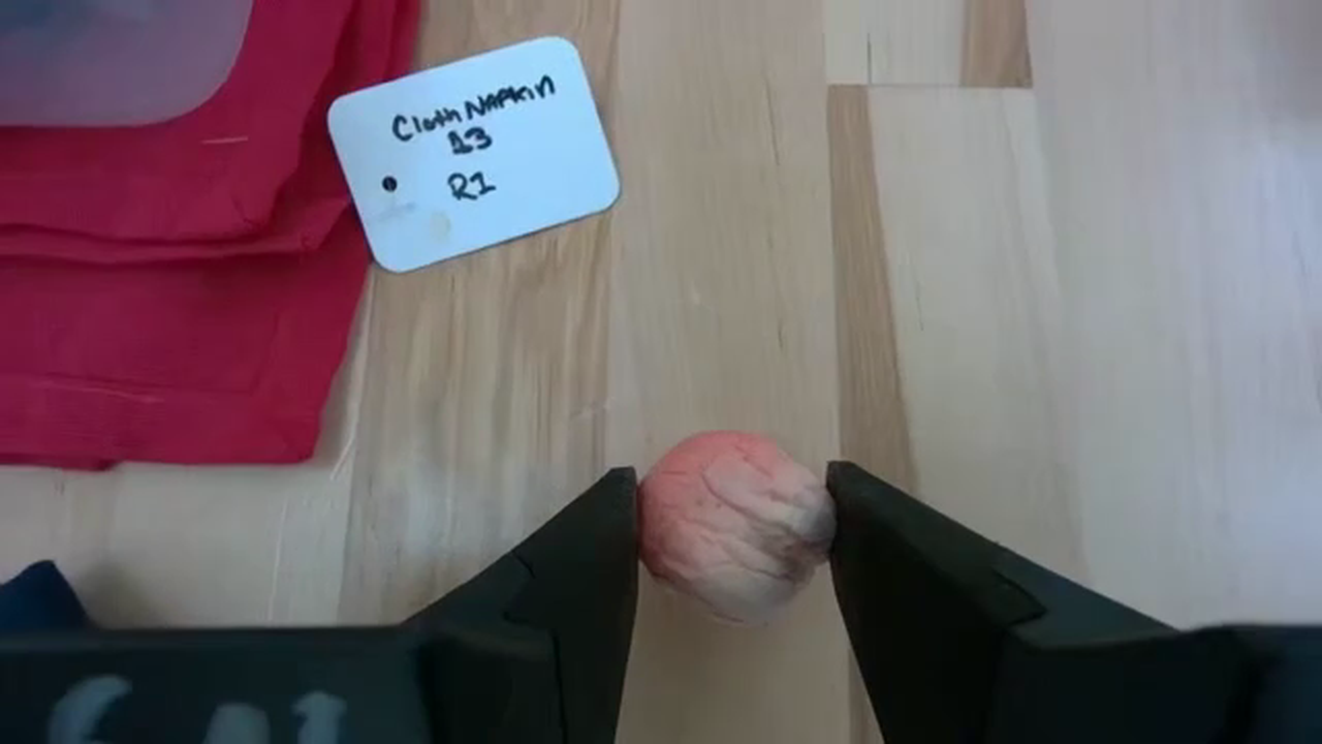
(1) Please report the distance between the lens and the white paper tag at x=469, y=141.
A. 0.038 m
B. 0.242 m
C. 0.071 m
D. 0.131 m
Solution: D. 0.131 m
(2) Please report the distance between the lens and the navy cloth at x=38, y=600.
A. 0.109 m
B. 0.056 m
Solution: A. 0.109 m
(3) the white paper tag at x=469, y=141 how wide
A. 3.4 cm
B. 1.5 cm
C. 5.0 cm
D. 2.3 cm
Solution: C. 5.0 cm
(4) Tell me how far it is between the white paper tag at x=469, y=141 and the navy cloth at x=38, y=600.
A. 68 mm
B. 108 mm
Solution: B. 108 mm
